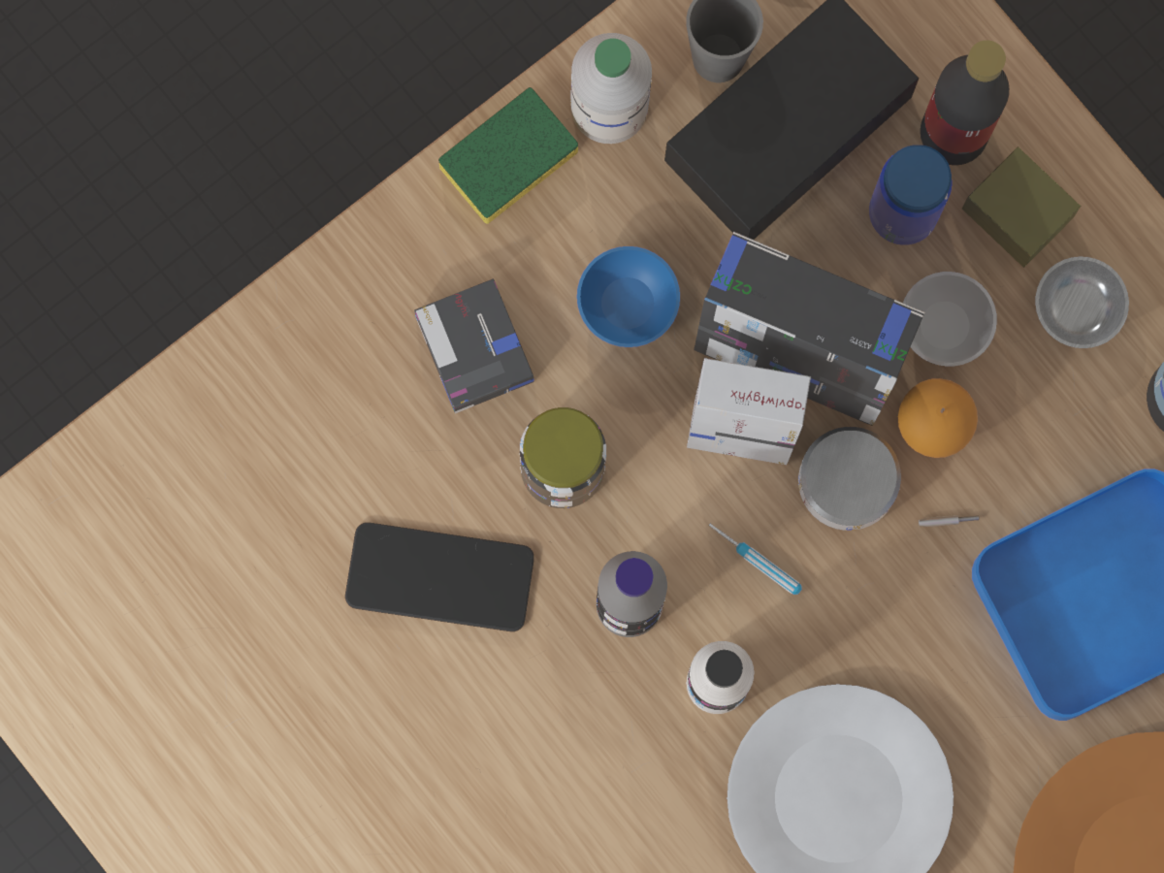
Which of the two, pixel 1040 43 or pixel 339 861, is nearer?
pixel 339 861

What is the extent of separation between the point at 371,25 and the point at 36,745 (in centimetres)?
118.6

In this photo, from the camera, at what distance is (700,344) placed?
2995 mm

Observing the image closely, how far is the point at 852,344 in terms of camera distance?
281.8cm

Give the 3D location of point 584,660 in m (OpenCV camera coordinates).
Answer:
(0.002, 0.189, 2.982)

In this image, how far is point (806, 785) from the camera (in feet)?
9.72

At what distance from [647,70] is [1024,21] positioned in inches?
41.30

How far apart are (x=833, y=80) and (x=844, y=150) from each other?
0.06 meters

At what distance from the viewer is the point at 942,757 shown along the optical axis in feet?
9.68

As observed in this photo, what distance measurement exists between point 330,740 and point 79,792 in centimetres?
21.5

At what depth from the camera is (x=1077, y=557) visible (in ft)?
9.84

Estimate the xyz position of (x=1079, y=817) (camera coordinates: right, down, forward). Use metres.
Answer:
(0.416, 0.319, 2.955)

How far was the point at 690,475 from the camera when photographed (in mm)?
3010

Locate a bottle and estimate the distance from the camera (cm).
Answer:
(630, 594), 281.3 cm

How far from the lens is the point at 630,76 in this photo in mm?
2933

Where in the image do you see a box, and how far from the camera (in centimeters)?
(806, 327), 282.0 centimeters

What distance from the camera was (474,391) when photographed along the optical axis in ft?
9.81

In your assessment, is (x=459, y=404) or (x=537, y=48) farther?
(x=537, y=48)
